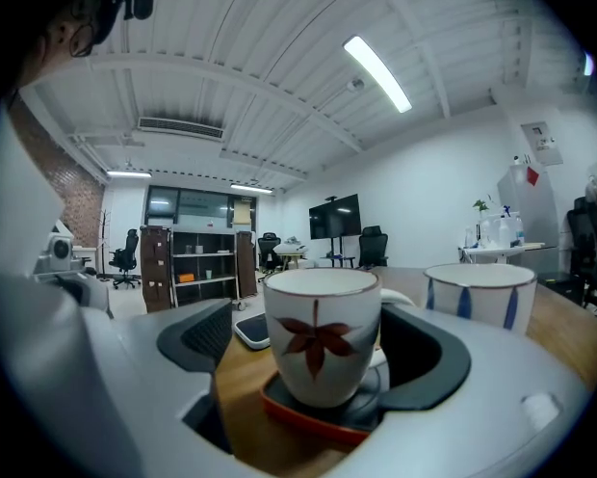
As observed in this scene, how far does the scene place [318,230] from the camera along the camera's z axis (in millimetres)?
3104

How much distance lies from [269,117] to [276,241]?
7.771ft

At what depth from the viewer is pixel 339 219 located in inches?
102.68

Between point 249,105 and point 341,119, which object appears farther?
point 341,119

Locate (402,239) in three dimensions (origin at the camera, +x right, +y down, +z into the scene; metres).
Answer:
(1.676, 0.019, 2.023)

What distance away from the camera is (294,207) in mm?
4498

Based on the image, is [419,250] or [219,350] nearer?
[219,350]

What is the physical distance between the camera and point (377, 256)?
2113mm

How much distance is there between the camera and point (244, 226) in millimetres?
4641

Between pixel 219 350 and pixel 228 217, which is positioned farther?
pixel 228 217

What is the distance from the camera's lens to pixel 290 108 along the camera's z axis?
1.62 m

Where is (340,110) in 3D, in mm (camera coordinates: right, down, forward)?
(645, -2024, 1765)

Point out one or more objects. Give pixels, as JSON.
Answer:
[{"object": "leaf cup", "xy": [321, 342]}]

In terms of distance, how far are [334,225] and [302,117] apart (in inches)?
79.45

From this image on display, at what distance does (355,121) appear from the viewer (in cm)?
197.4

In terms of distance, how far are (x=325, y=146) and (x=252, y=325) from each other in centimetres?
337.3

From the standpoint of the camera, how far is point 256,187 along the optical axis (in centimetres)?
407.1

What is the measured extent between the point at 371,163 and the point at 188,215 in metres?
5.02
